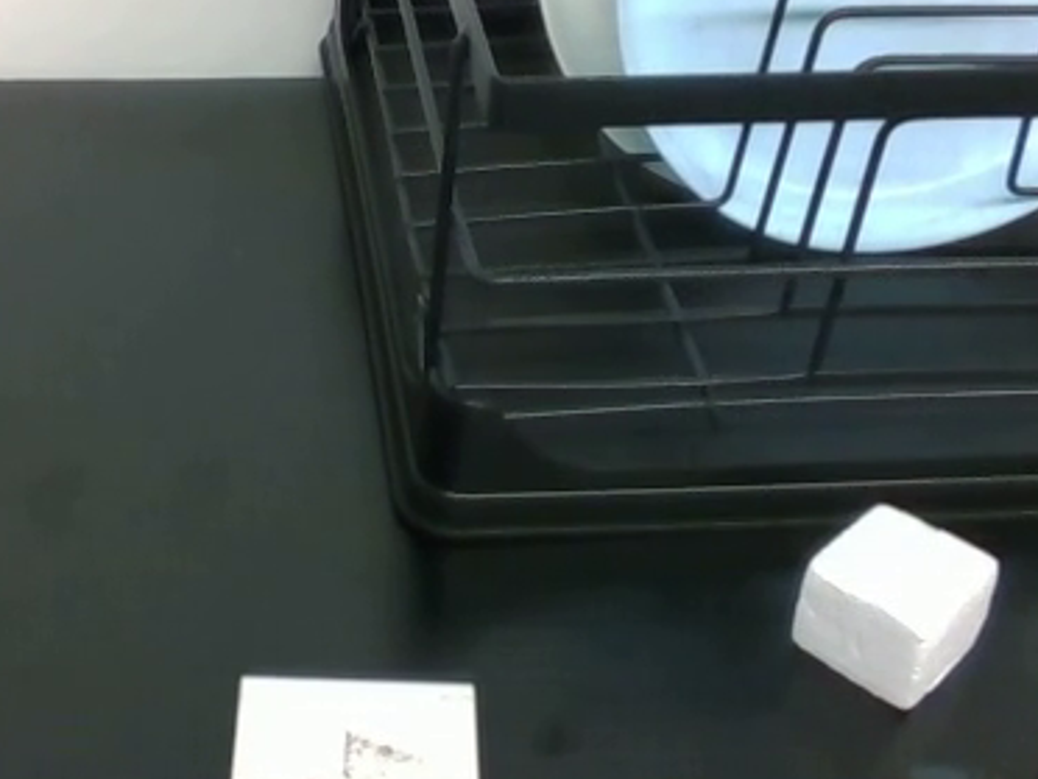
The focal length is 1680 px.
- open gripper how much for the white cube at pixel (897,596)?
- roughly 4.6 cm
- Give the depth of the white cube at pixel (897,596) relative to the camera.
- 41.8 cm, roughly.
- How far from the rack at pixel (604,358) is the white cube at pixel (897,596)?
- Roughly 12.9 cm.
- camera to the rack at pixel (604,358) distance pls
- 51.4 cm.
